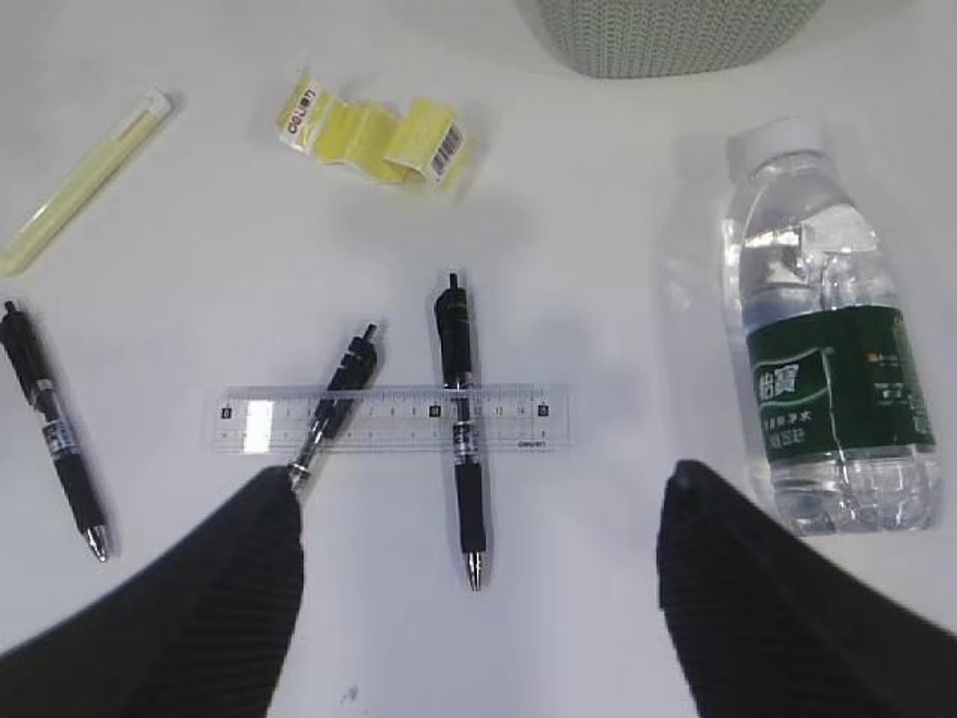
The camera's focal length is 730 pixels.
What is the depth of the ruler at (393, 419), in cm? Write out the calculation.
Real span ~ 17.8 cm
Edge pixels: (208, 422), (571, 418)
Apparent span = sqrt((571 - 208)**2 + (422 - 418)**2) = 363 px
Distance from the camera = focal length * real span / apparent span = 730 * 17.8 / 363 = 35.8 cm
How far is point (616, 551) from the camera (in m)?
0.33
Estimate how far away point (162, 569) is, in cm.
8.5
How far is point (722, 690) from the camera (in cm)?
9.3
